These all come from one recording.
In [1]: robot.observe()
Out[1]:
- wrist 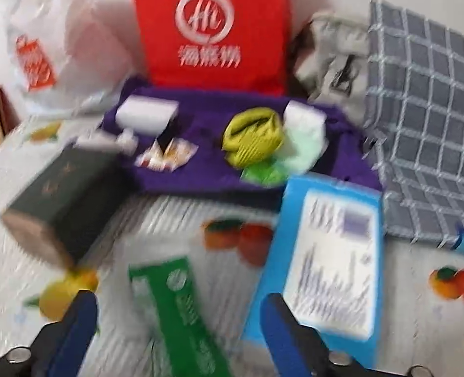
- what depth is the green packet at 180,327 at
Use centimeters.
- 20.9 cm
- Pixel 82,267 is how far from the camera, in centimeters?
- 25.6 cm
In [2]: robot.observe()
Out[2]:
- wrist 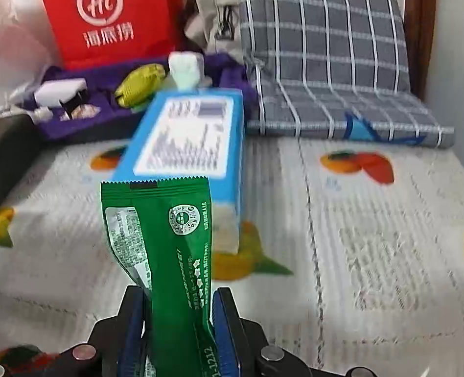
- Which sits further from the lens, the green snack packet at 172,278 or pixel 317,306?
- Pixel 317,306
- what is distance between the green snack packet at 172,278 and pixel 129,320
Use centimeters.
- 2.5 cm
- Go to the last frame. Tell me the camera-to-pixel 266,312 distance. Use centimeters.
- 18.2 cm
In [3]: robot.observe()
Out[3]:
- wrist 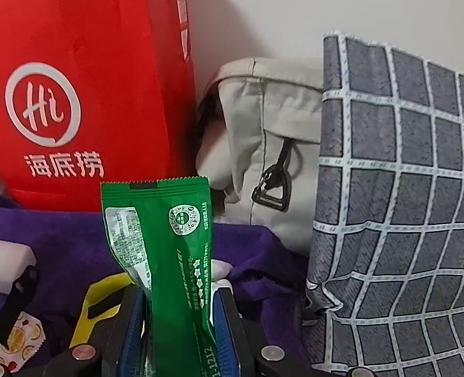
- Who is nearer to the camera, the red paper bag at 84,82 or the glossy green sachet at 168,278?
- The glossy green sachet
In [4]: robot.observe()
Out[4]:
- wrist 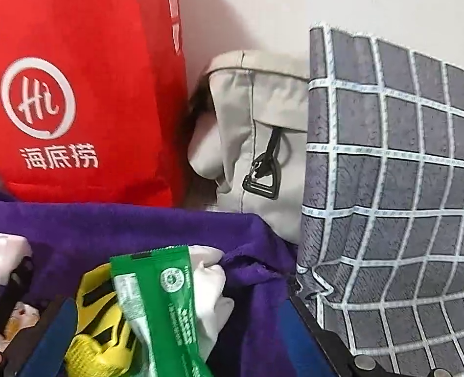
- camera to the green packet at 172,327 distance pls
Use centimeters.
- 17.2 cm
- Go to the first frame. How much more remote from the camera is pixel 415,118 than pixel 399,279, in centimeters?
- 8.8 cm
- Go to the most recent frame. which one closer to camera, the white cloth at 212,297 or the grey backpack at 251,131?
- The white cloth
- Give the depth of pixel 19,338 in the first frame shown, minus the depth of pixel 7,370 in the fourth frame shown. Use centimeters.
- 14.1 cm
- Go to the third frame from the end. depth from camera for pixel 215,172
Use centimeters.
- 20.0 cm
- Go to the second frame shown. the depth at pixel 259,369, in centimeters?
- 7.0 cm
